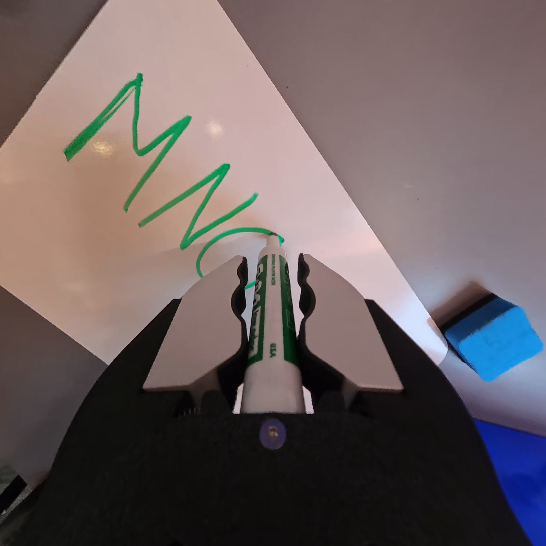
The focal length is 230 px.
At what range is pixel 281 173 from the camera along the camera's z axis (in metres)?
0.147

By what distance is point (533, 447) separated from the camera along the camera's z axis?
0.680 ft

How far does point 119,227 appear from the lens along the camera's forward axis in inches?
6.15

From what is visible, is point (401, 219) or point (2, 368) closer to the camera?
point (401, 219)

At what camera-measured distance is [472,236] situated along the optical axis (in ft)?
0.534

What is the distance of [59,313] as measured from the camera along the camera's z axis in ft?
0.579

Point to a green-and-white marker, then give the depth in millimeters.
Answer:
(272, 325), 80 millimeters

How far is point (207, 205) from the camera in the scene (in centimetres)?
15.3

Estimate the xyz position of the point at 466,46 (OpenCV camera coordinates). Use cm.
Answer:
(10.7, -12.6, 12.7)

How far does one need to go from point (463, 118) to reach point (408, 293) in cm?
11.6

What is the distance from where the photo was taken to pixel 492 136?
142mm

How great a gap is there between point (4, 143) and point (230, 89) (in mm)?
141

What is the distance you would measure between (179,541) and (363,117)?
0.604 ft

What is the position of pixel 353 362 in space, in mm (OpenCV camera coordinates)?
(24, 27, 69)

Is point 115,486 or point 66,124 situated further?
point 66,124

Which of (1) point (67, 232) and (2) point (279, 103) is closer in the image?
(2) point (279, 103)

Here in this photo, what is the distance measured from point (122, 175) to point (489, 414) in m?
0.369

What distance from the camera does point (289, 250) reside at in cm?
16.4
